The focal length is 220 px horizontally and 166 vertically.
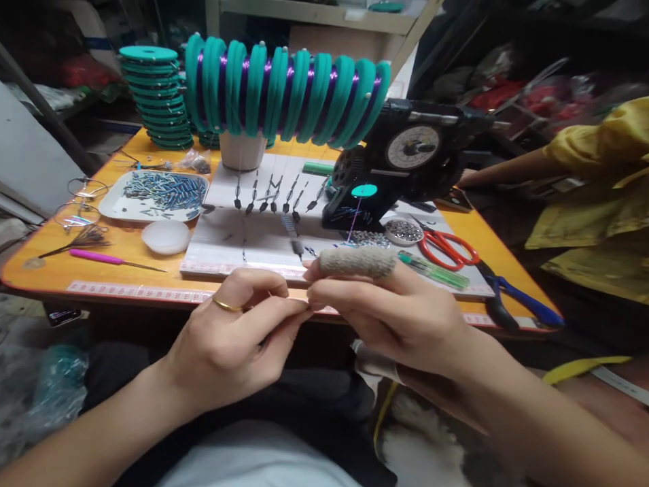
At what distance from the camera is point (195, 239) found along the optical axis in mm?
237

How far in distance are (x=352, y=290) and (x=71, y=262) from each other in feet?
1.011

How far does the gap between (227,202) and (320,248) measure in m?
0.164

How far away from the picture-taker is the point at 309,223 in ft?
1.063

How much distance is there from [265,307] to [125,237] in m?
0.242

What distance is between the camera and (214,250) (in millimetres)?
237

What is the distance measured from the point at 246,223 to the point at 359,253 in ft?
0.638

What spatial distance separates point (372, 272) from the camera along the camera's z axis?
0.421ft

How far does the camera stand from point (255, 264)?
245 millimetres

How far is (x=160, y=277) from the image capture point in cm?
20.9

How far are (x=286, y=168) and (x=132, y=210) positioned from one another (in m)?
0.276

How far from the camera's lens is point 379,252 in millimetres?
130

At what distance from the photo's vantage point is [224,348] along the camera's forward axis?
0.336 feet

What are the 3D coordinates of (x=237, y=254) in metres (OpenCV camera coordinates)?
(-0.102, 0.018, 0.246)

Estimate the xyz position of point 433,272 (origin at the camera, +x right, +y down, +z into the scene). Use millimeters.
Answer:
(129, 49, 331)

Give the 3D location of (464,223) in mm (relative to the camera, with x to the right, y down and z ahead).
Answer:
(237, -48, 486)

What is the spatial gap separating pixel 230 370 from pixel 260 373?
3.2 centimetres

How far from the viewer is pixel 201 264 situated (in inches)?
8.65
